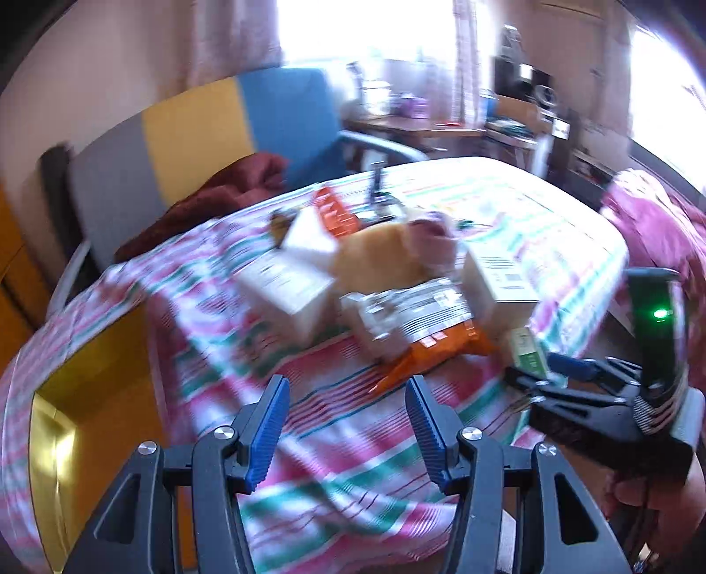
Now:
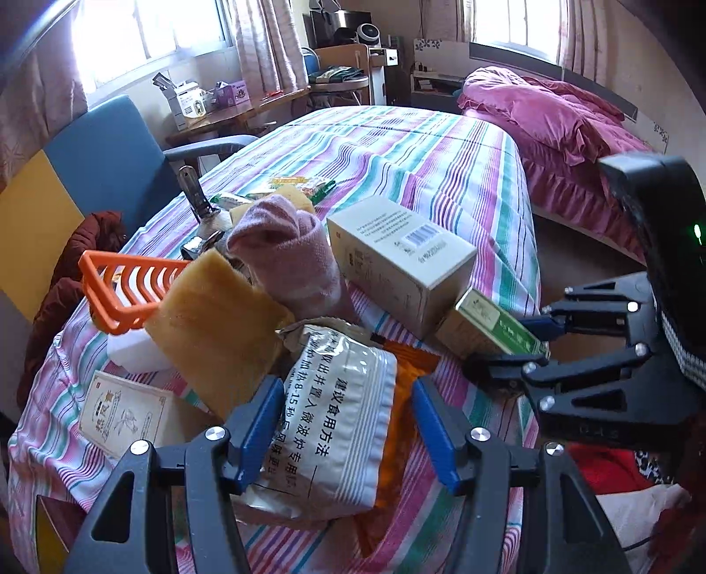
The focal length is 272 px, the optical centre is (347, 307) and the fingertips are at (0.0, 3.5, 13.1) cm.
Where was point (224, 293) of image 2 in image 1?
[394, 247]
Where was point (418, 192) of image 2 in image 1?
[525, 253]
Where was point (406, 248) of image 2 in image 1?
[498, 279]
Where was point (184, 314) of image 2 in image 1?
[367, 246]
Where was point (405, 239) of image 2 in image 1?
[501, 274]
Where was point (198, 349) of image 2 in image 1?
[366, 265]
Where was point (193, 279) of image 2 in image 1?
[380, 231]
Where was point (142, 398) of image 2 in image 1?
[308, 275]
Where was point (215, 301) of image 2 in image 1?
[387, 248]
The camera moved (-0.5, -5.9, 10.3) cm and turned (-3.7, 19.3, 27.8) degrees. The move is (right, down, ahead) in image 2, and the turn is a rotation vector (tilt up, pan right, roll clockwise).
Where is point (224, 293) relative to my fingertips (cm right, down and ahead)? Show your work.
In image 1: (394, 247)
Lens distortion: small
Corrected for the turn = (394, 247) rotated by (3.7, -19.3, -27.8) degrees = (266, 234)
Shift in y = 234 - 293 = -59 px
Pixels from centre = 234 - 307 = -73 px
Depth = (focal length × move down - pixels from centre × move ahead) / shift = (272 × (-5.9) - (-73) × 10.3) / (-59) = (-1604.8 - (-751.9)) / (-59) = -852.9 / (-59) = 14.5 cm
Right of the camera ≈ -7.0 cm
Down from the camera ≈ -0.8 cm
Offset = (right, down, depth) - fingertips = (-7.0, -0.8, 14.5) - (0.0, 3.5, 13.1) = (-7.0, -4.3, 1.4) cm
Is that point where the fingertips would close? no
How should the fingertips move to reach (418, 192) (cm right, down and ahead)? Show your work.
In image 1: (525, 253)
Lens distortion: too large to triangulate
Depth by eye ≈ 26.2 cm
Right of the camera ≈ 7.6 cm
Down from the camera ≈ -12.3 cm
Offset = (right, down, depth) - fingertips = (7.6, -12.3, 26.2) - (0.0, 3.5, 13.1) = (7.6, -15.8, 13.1) cm
Is that point where the fingertips would close? no
